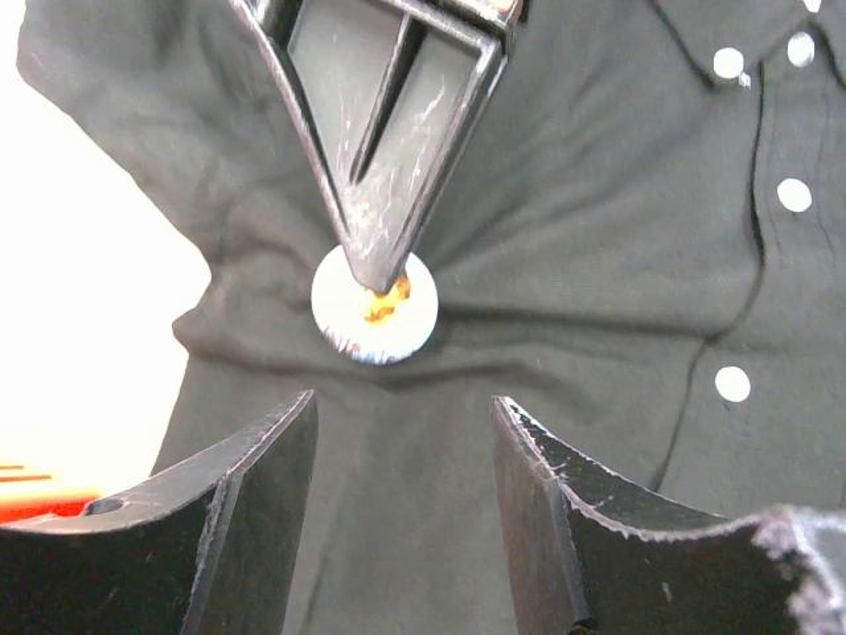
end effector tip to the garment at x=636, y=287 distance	12.0 cm
